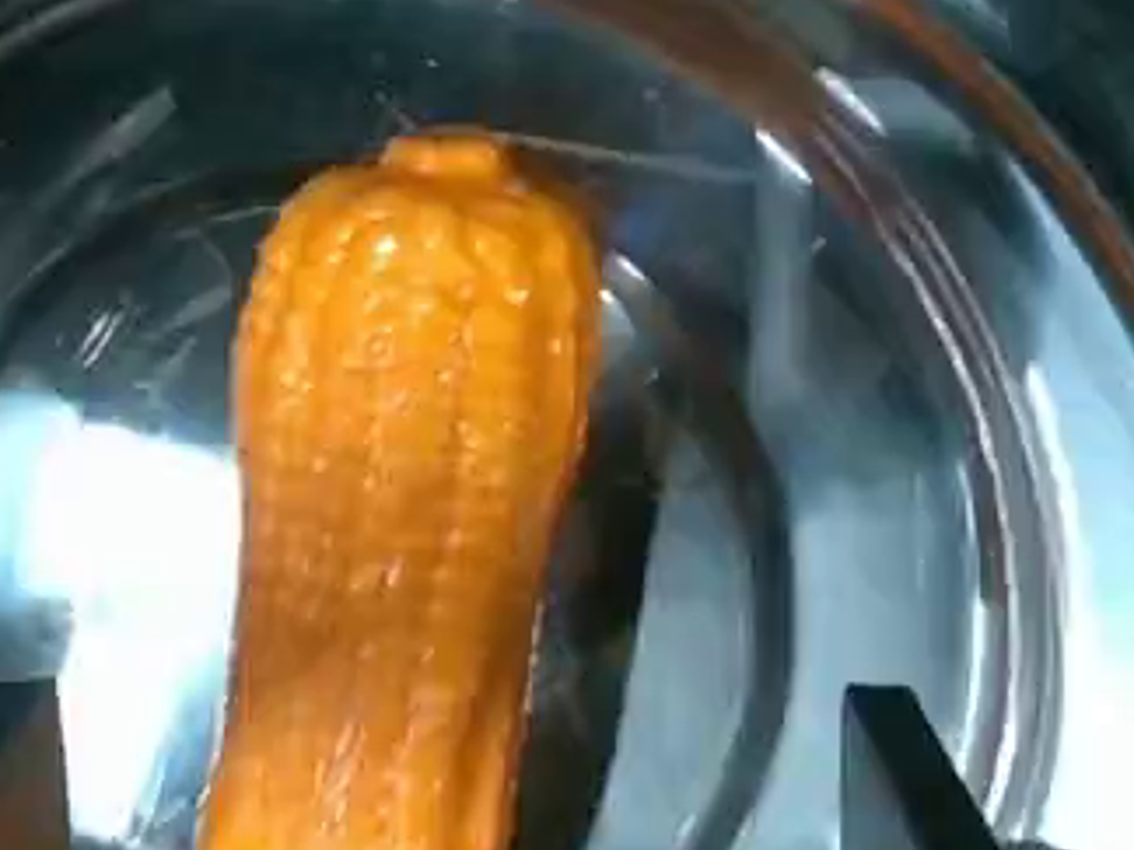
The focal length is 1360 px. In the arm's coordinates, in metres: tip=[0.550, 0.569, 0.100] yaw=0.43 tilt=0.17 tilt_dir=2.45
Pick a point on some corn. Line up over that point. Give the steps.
Corn: at (390, 540)
Where the gripper would land: (482, 654)
Gap right in the image ≈ -0.012 m
Gap up in the image ≈ 0.015 m
Image right, in the arm's axes = (cos(yaw), sin(yaw)) = (cos(0.43), sin(0.43)) = (0.909, 0.417)
Image up, in the arm's axes = (-sin(yaw), cos(yaw)) = (-0.417, 0.909)
Move = gap right × image right + gap up × image up = -0.012 × (0.909, 0.417) + 0.015 × (-0.417, 0.909) = (-0.017, 0.009) m
Target = tip + move = (0.550, 0.569) + (-0.017, 0.009) = (0.533, 0.578) m
Length of the move = √((-0.017)² + 0.009²) = 0.019 m
Lined up before moving (within 0.02 m)? 0.019 < 0.02, so yes
